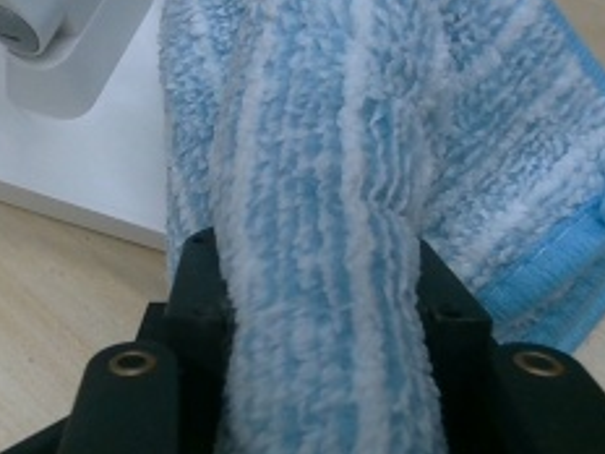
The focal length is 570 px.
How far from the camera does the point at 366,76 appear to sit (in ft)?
0.280

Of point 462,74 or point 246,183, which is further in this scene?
point 462,74

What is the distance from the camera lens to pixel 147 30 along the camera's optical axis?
0.152 m

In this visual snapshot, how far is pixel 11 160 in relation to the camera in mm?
135

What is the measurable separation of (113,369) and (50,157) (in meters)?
0.087

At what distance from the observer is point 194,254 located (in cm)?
8.3

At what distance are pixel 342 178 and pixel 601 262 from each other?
0.207ft

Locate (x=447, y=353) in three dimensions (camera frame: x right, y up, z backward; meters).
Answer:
(0.019, -0.016, -0.075)

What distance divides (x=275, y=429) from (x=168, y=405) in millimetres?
12

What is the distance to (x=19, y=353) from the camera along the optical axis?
0.123m

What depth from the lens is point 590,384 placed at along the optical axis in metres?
0.069

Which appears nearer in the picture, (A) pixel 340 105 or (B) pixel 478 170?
(A) pixel 340 105

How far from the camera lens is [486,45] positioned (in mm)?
104

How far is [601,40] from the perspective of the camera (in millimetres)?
169

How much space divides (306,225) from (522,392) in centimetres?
3.2

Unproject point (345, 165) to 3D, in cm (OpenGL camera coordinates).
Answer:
(0.6, 0.8, -8.0)

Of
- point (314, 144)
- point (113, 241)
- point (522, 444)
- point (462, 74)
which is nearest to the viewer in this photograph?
point (522, 444)

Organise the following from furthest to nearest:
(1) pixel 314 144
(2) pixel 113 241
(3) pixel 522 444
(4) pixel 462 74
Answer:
(2) pixel 113 241 > (4) pixel 462 74 > (1) pixel 314 144 > (3) pixel 522 444

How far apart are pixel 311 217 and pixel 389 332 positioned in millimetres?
18

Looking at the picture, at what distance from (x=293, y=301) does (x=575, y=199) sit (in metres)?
0.065

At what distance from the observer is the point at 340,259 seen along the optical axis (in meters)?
0.073

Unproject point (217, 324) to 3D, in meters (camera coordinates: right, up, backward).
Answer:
(-0.011, -0.012, -0.069)
